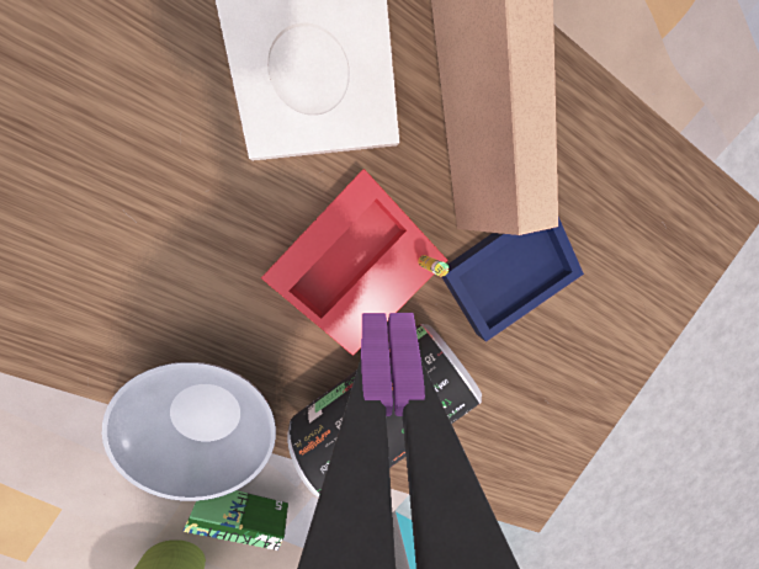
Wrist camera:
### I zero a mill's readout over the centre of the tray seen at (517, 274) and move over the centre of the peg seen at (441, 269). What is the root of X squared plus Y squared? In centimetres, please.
7

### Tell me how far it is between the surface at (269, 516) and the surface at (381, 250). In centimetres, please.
23

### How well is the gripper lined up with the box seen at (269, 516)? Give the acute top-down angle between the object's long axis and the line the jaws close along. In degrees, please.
26

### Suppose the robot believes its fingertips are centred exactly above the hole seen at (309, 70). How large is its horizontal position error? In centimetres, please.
12

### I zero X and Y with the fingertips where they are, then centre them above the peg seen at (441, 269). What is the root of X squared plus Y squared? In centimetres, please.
4

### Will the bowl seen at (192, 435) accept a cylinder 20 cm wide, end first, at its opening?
Nope

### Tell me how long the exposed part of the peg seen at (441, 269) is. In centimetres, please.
3

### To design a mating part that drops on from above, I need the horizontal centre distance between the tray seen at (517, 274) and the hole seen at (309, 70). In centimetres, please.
19

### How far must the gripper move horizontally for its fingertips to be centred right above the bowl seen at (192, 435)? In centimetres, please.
16

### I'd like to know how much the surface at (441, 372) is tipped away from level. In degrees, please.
30

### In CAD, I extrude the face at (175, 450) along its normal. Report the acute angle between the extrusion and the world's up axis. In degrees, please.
33

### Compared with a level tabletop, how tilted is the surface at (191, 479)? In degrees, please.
47

